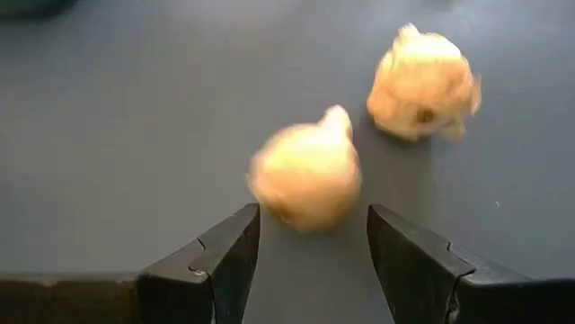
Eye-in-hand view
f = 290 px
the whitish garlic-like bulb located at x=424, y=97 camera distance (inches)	4.5
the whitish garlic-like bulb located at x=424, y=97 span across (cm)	4.6
